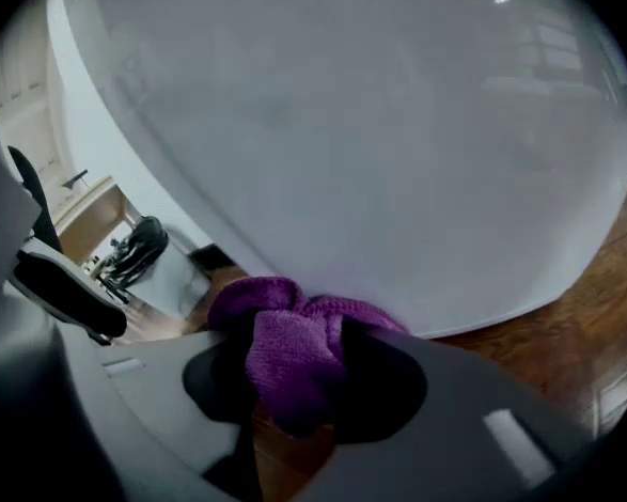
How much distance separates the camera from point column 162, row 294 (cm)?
around 37.4 cm
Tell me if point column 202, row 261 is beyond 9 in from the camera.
yes
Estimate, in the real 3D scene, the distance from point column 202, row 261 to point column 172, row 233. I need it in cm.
around 16.2 cm
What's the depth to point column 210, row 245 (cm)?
around 47.0 cm
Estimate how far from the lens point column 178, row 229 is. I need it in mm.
around 464 mm
